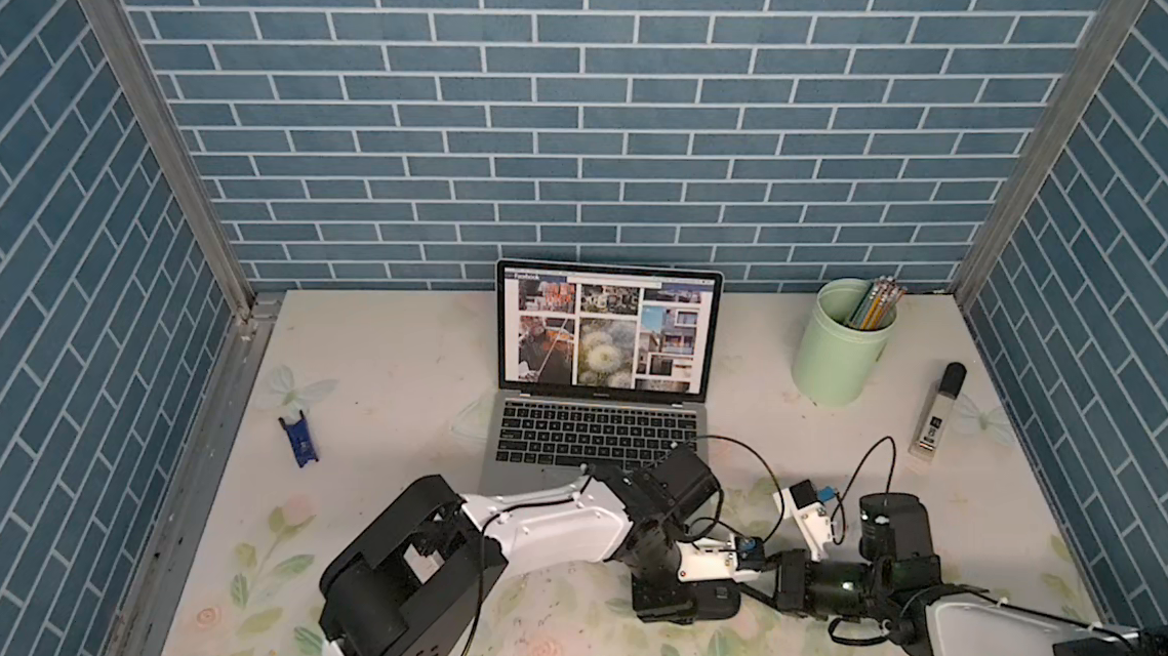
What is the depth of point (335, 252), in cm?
119.8
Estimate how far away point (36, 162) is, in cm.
78.9
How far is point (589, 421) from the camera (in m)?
1.064
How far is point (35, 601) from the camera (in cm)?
78.5
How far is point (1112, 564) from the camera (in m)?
0.937
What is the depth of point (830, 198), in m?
1.118
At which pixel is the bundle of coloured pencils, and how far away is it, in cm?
(876, 308), 100.6 cm
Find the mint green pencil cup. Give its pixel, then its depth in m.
(834, 369), 1.072 m
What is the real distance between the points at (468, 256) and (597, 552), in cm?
67.0
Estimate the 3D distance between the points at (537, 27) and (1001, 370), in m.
0.865
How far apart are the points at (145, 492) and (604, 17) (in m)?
0.848
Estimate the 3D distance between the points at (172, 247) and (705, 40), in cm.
78.0
